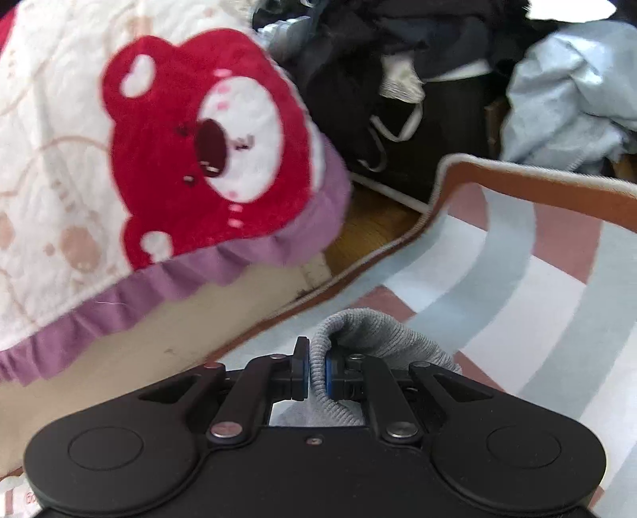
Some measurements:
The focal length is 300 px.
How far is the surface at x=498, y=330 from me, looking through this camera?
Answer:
24.4 cm.
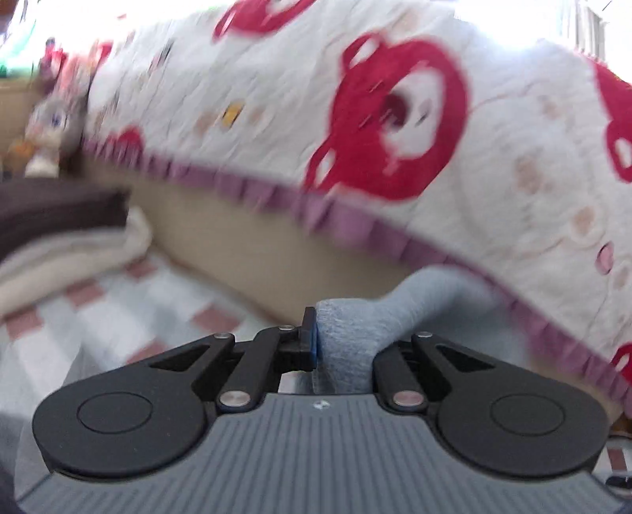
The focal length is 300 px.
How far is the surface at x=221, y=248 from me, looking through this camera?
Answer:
48.5 cm.
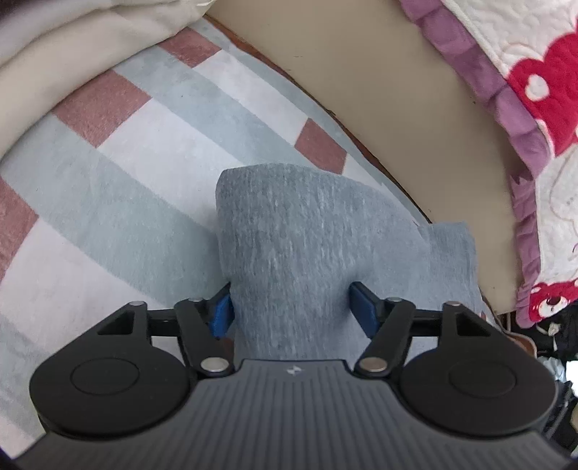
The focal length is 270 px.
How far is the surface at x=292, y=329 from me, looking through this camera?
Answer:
11.9 cm.
